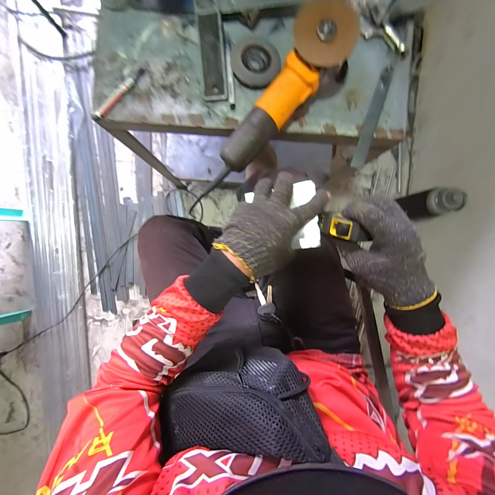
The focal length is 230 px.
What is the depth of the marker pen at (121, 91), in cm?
43.2
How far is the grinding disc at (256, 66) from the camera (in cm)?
43.0
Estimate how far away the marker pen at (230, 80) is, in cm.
43.3
